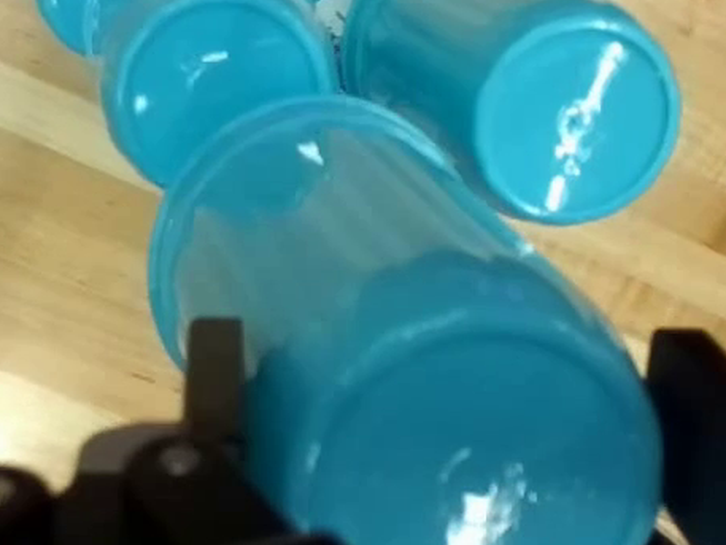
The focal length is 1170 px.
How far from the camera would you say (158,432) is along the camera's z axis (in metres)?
0.136

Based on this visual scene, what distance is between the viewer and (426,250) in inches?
6.60

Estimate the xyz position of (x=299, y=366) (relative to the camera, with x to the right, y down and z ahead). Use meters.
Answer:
(-0.009, 0.013, 0.157)

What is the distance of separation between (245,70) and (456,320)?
0.123 m

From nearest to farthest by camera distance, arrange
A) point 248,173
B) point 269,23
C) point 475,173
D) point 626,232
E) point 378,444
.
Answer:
1. point 378,444
2. point 248,173
3. point 269,23
4. point 475,173
5. point 626,232

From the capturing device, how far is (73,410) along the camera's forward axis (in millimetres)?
524

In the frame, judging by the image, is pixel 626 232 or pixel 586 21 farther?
pixel 626 232

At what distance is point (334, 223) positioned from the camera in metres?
0.186

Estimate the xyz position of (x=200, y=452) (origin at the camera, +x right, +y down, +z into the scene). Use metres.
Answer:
(-0.017, 0.019, 0.121)

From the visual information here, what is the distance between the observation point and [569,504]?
0.520 ft

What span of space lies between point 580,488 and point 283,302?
1.93 inches

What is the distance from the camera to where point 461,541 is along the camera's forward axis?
15.7 centimetres

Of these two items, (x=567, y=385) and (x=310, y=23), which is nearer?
(x=567, y=385)

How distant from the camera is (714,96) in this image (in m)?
0.530

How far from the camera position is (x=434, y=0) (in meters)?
0.318

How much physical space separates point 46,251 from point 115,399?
0.252ft

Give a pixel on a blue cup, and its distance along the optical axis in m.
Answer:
[420,380], 0.151 m
